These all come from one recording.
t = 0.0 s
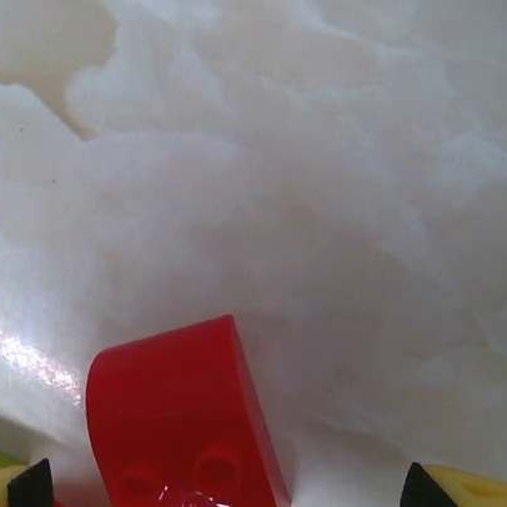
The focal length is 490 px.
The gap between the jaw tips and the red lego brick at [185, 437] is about 1.3 cm.
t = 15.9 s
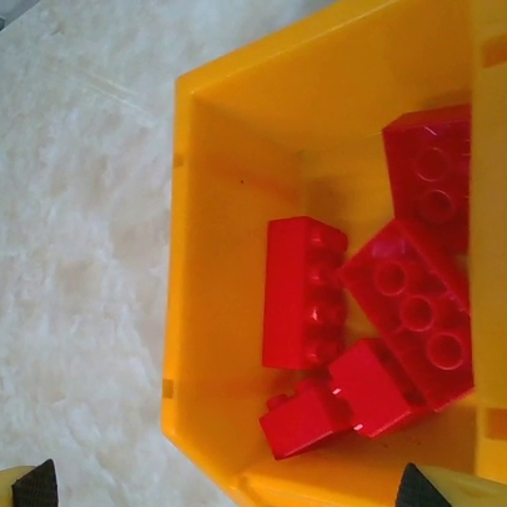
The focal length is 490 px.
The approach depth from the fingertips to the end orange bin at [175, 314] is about 9.8 cm.
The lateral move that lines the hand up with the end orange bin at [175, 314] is 1.8 cm to the left.
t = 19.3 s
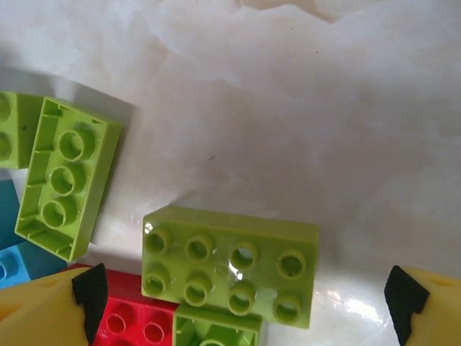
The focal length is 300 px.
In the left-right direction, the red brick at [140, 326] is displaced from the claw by 4.2 cm to the left.
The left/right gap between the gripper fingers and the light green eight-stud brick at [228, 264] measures 0.6 cm to the left.
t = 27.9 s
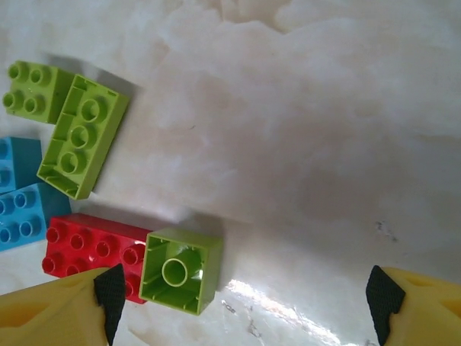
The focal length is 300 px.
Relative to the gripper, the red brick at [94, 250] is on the left.
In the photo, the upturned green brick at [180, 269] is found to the left of the gripper.
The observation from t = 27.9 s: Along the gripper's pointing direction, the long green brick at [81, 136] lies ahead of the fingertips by 9.5 cm.
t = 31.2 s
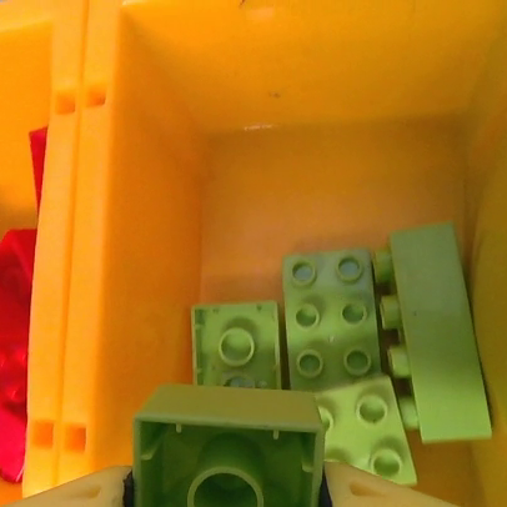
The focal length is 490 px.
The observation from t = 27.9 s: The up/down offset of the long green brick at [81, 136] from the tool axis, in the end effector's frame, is 1.5 cm up.
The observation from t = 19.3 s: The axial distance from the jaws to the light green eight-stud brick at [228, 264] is 1.3 cm.
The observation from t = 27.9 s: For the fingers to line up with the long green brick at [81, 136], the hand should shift 9.4 cm to the left.
